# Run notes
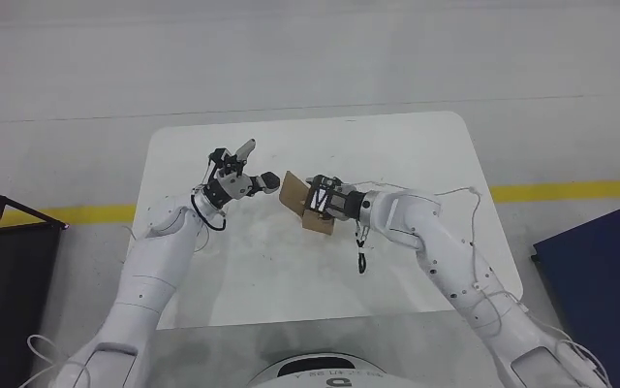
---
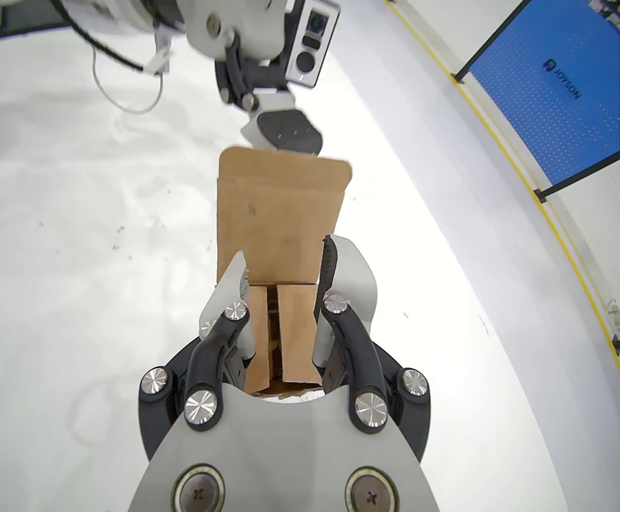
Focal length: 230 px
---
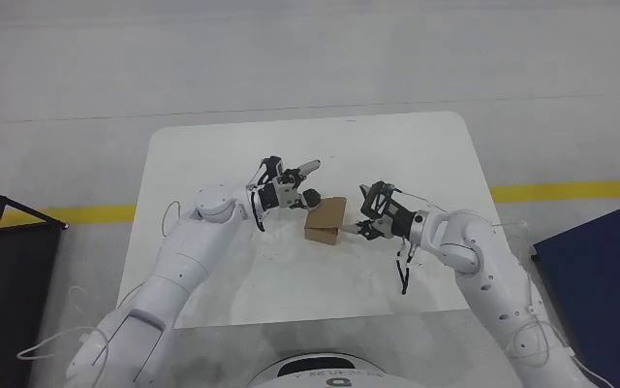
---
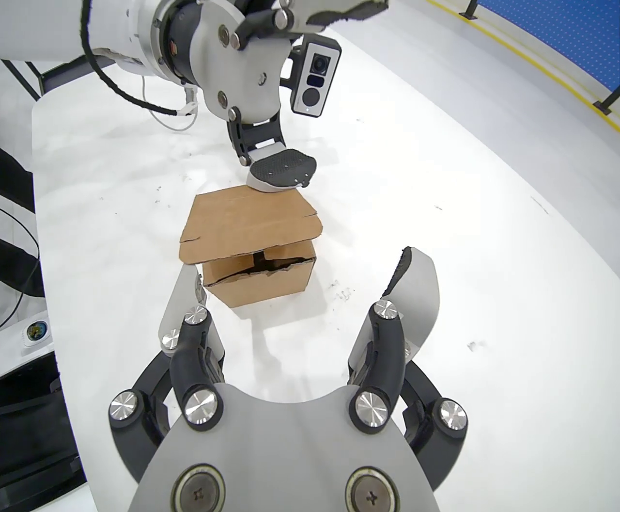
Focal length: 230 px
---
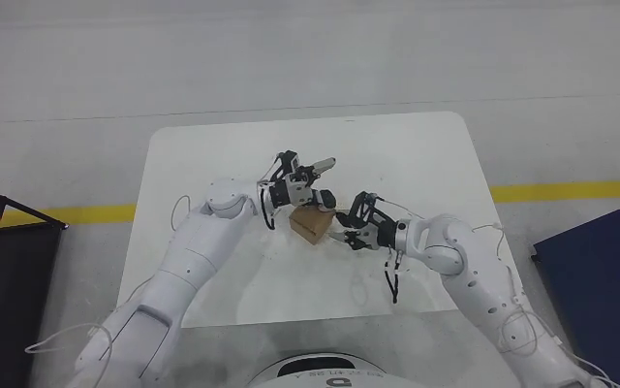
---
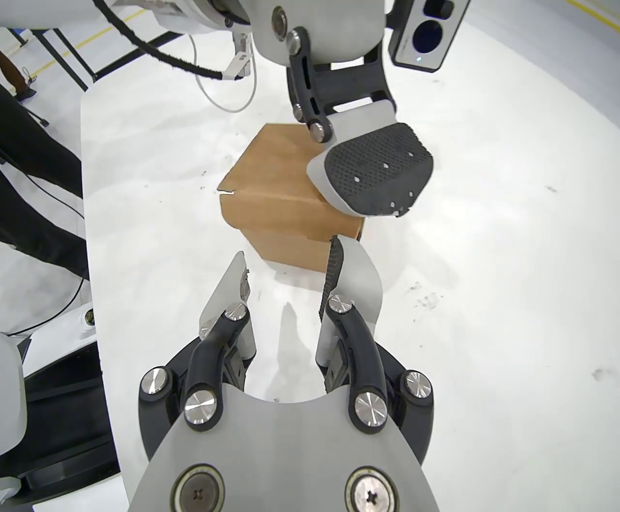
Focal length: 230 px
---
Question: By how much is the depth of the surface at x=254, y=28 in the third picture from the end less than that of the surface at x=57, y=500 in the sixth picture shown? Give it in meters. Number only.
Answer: 0.291

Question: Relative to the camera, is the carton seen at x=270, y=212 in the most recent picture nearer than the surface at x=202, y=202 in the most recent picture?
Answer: Yep

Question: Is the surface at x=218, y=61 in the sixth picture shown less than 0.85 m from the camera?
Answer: Yep

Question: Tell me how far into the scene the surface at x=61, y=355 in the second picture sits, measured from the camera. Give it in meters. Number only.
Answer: 0.198

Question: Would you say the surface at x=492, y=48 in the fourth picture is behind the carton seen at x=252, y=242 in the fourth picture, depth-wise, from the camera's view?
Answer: Yep

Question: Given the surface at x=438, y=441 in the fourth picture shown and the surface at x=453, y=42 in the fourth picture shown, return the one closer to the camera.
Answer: surface at x=438, y=441 in the fourth picture shown

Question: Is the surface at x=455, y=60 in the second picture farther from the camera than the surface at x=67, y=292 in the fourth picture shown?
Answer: Yep

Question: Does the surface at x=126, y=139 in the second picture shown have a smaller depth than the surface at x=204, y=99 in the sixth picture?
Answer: Yep

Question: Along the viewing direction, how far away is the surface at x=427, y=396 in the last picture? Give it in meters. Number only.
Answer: 0.066

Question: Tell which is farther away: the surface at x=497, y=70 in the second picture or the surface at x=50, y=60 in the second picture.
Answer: surface at x=497, y=70 in the second picture

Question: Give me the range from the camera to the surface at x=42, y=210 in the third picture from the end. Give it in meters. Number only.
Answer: 0.291

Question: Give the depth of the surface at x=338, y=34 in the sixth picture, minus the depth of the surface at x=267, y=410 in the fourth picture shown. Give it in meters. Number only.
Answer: 0.025

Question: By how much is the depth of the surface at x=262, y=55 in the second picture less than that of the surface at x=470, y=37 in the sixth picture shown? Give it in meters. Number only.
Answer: 0.145

